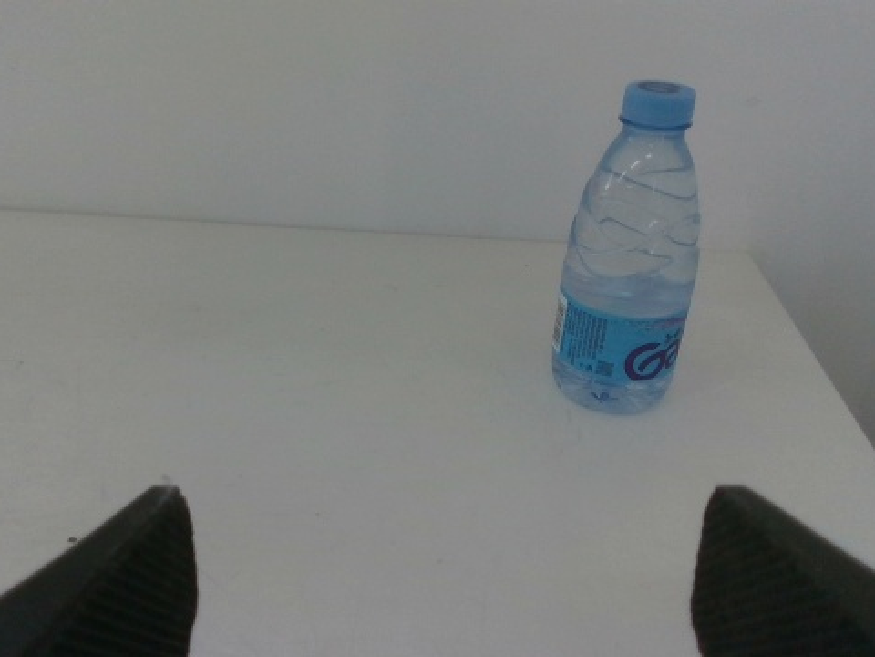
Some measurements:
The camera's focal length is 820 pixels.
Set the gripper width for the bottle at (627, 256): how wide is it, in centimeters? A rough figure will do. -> 6 cm.
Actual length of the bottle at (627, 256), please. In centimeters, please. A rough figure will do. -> 16 cm.
